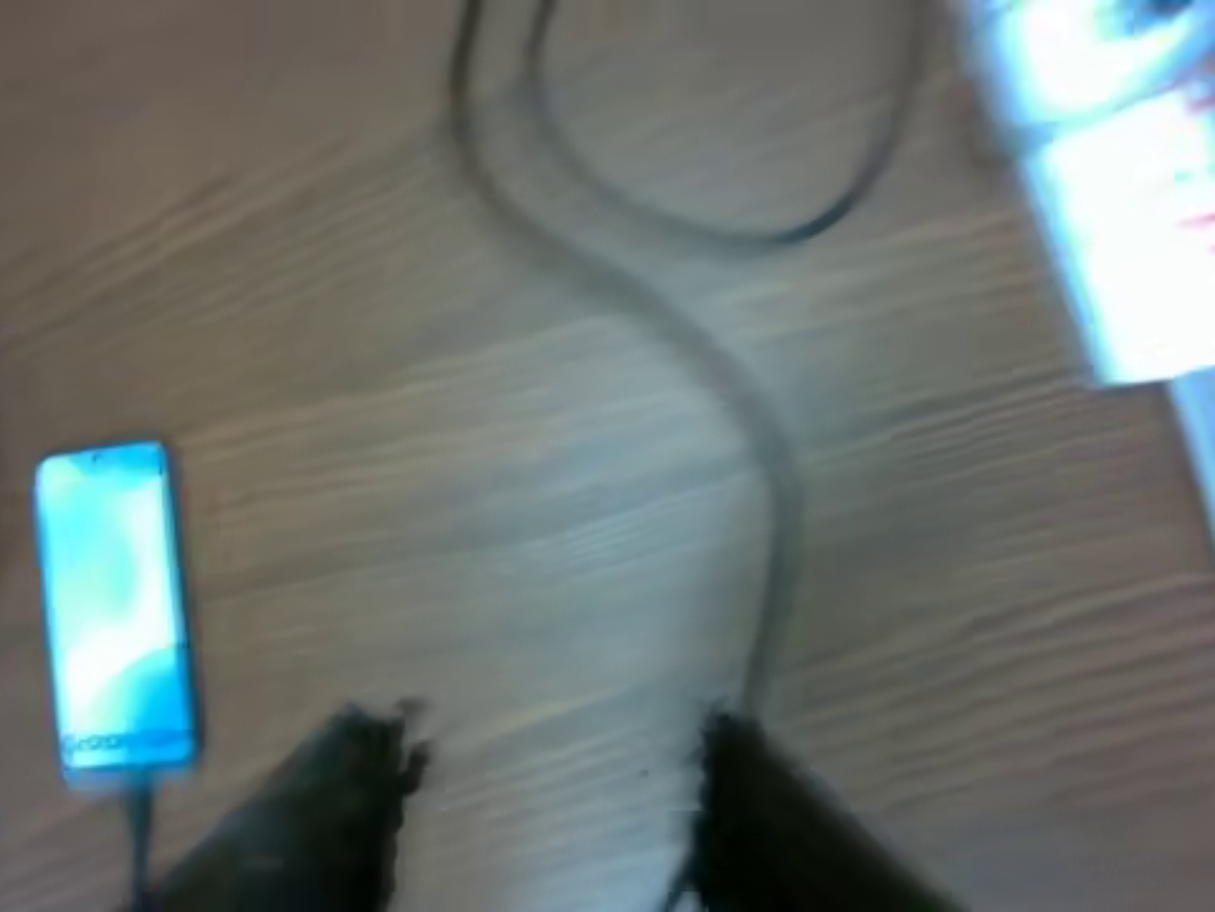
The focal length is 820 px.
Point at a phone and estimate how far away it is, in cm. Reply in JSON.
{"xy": [102, 490], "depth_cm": 40.3}
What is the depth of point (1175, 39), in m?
0.279
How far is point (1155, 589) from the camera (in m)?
0.327
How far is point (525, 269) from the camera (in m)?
0.378
